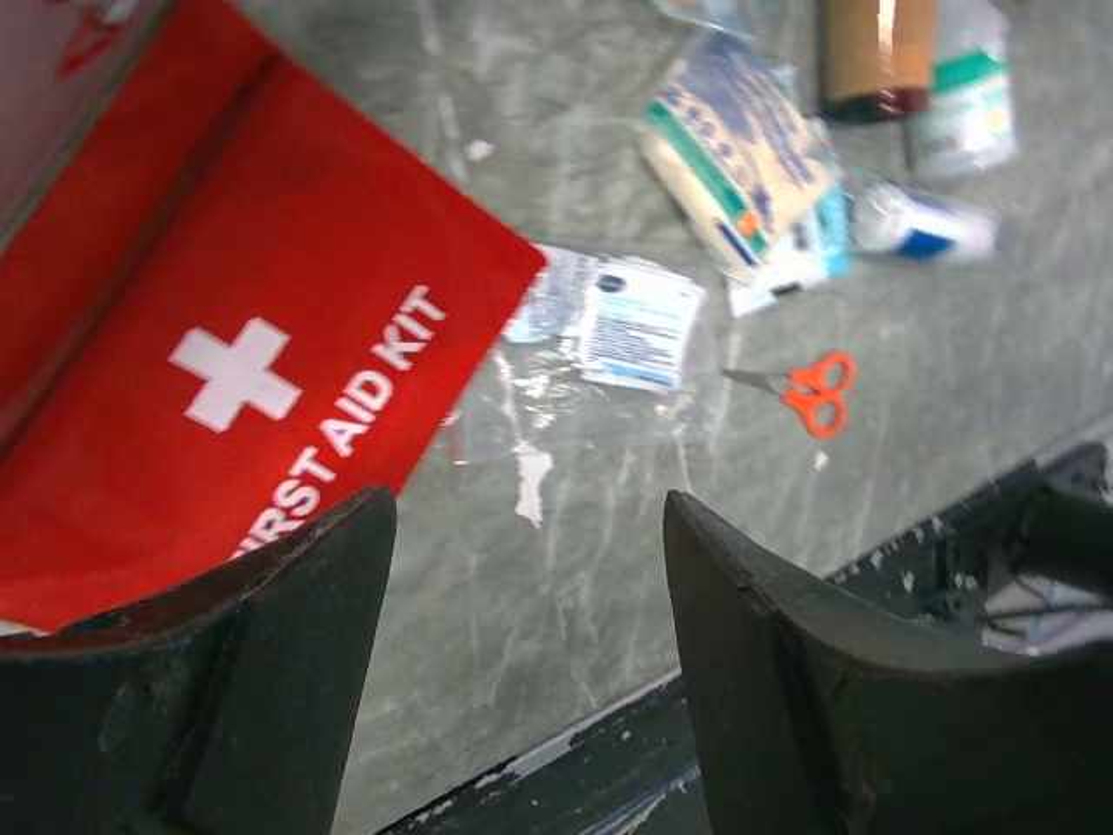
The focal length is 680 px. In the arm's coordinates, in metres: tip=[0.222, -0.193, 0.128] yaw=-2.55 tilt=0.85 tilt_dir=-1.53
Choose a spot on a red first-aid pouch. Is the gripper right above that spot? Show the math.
Red first-aid pouch: at (253, 303)
Going straight down, the gripper lands at: (413, 431)
Gap right in the image ≈ -0.048 m
Gap up in the image ≈ 0.044 m
Image right, in the arm's axes = (cos(yaw), sin(yaw)) = (cos(-2.55), sin(-2.55)) = (-0.830, -0.558)
Image up, in the arm's axes = (-sin(yaw), cos(yaw)) = (0.558, -0.830)
Move = gap right × image right + gap up × image up = -0.048 × (-0.830, -0.558) + 0.044 × (0.558, -0.830) = (0.064, -0.010) m
Goal = tip + move = (0.222, -0.193) + (0.064, -0.010) = (0.286, -0.203) m
Distance to move = √(0.064² + (-0.010)²) = 0.065 m
Lined up (within 0.02 m)? 0.065 ≥ 0.02, so no
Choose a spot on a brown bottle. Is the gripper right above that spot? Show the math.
Brown bottle: at (875, 39)
Going straight down, the gripper lands at: (413, 431)
Gap right in the image ≈ 0.202 m
Gap up in the image ≈ 0.155 m
Image right, in the arm's axes = (cos(yaw), sin(yaw)) = (cos(-2.55), sin(-2.55)) = (-0.830, -0.558)
Image up, in the arm's axes = (-sin(yaw), cos(yaw)) = (0.558, -0.830)
Move = gap right × image right + gap up × image up = 0.202 × (-0.830, -0.558) + 0.155 × (0.558, -0.830) = (-0.081, -0.241) m
Goal = tip + move = (0.222, -0.193) + (-0.081, -0.241) = (0.141, -0.434) m
Distance to move = √((-0.081)² + (-0.241)²) = 0.254 m
Lined up (within 0.02 m)? 0.254 ≥ 0.02, so no
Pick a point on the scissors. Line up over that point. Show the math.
Scissors: at (809, 390)
Going straight down, the gripper lands at: (413, 431)
Gap right in the image ≈ 0.219 m
Gap up in the image ≈ -0.002 m
Image right, in the arm's axes = (cos(yaw), sin(yaw)) = (cos(-2.55), sin(-2.55)) = (-0.830, -0.558)
Image up, in the arm's axes = (-sin(yaw), cos(yaw)) = (0.558, -0.830)
Move = gap right × image right + gap up × image up = 0.219 × (-0.830, -0.558) + (-0.002) × (0.558, -0.830) = (-0.183, -0.121) m
Goal = tip + move = (0.222, -0.193) + (-0.183, -0.121) = (0.039, -0.314) m
Distance to move = √((-0.183)² + (-0.121)²) = 0.219 m
Already lined up (within 0.02 m)? 0.219 ≥ 0.02, so no
